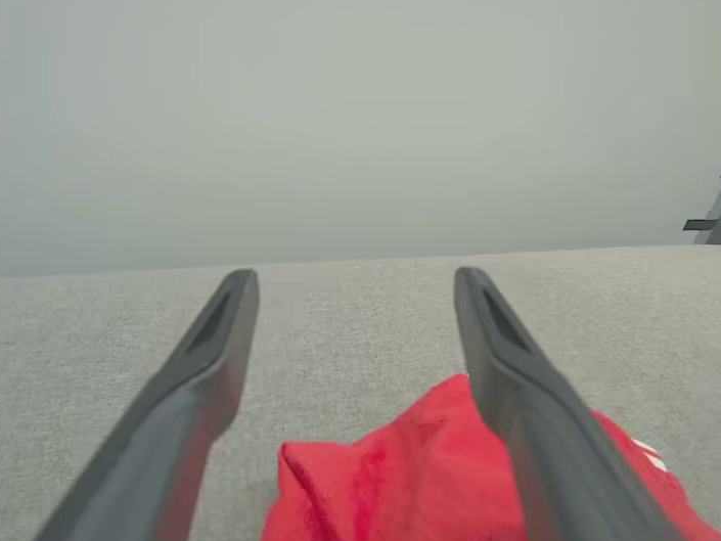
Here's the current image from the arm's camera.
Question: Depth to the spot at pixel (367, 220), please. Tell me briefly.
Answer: It's 68.1cm away.

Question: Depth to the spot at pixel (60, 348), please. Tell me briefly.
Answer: It's 29.9cm away.

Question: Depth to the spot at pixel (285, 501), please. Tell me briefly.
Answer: It's 20.2cm away.

